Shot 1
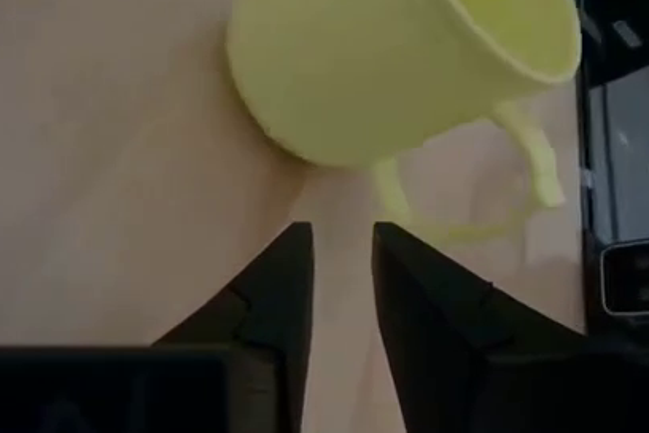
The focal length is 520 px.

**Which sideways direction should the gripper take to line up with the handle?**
right

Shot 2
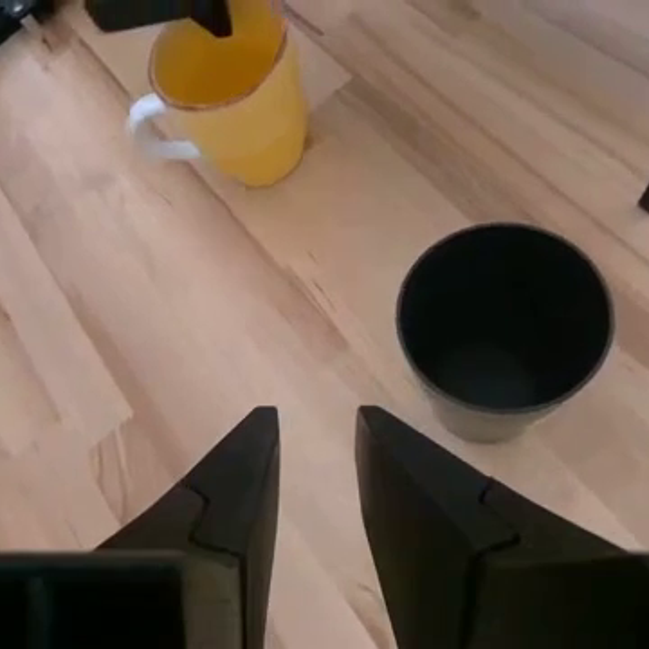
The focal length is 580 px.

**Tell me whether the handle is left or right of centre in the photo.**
left

